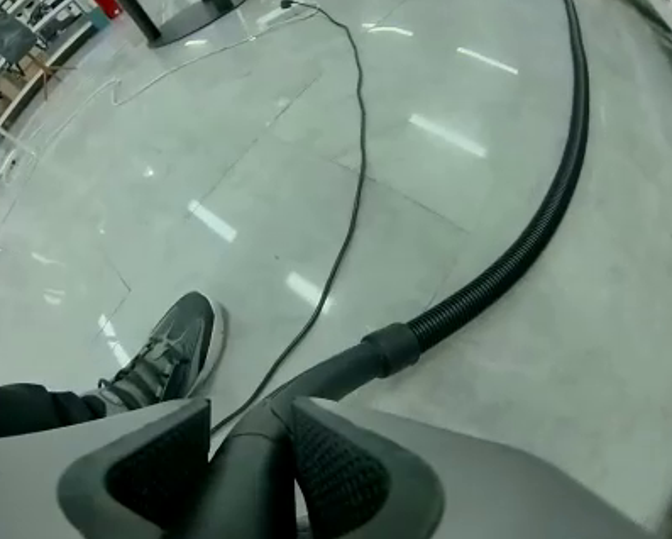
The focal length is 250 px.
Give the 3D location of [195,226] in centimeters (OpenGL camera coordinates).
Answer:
(-24.4, 7.9, -40.2)

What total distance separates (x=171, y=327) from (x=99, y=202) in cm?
48.3

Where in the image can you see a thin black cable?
(359, 185)

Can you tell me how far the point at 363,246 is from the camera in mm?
373

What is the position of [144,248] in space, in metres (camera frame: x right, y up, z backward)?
(-0.360, 0.043, -0.395)

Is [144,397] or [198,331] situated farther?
[198,331]

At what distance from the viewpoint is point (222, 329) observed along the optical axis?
334 millimetres

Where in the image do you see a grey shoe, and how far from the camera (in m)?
(163, 355), 0.259 m

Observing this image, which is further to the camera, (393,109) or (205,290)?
(393,109)

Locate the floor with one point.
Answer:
(510, 405)

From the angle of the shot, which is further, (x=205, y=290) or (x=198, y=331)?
(x=205, y=290)

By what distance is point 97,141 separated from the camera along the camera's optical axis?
54.7 cm

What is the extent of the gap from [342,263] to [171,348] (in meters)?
0.258

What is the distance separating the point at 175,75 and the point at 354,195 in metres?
0.767

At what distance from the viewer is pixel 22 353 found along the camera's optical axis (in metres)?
0.321

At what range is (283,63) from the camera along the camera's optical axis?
53.8 centimetres

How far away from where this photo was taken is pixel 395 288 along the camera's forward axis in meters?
0.353

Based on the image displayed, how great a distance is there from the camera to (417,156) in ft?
1.365

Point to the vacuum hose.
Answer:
[527,243]

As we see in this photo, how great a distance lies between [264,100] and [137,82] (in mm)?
677

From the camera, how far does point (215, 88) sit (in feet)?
1.760
